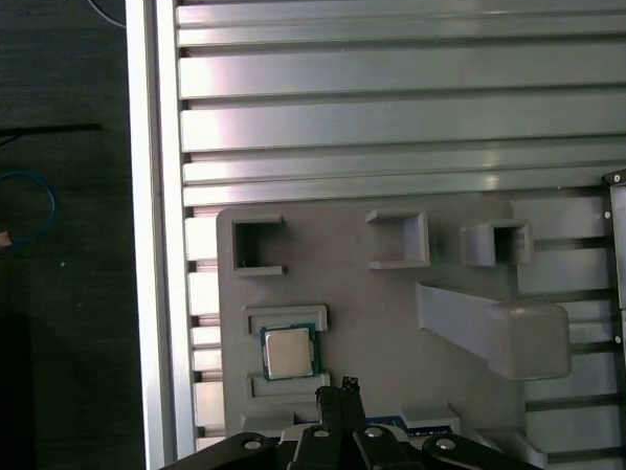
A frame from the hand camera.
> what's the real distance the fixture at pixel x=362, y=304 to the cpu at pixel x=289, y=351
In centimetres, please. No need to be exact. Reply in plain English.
approx 6cm
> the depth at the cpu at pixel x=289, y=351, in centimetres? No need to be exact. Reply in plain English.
Somewhere near 28cm.
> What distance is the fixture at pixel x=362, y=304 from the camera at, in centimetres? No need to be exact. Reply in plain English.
Around 30cm.
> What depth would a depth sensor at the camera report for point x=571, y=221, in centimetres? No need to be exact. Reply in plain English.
It's 32cm away.
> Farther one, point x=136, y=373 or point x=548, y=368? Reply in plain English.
Point x=136, y=373 is more distant.
